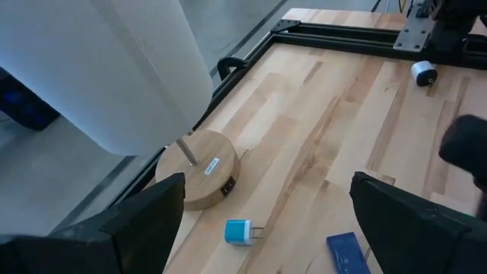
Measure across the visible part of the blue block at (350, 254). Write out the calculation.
True span ≈ 3.4 cm
Opposite edges: (333, 260), (361, 251)
Apparent span = √((361 - 333)² + (260 - 251)²) = 29 px
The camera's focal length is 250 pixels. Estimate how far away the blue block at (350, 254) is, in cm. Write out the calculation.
Distance from the camera = focal length × true span / apparent span = 250 × 3.4 / 29 = 29.3 cm
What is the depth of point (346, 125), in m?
0.43
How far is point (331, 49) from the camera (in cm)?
57.1
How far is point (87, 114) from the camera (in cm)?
21.0
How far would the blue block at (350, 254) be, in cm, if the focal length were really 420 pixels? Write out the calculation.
Distance from the camera = focal length × true span / apparent span = 420 × 3.4 / 29 = 49.2 cm
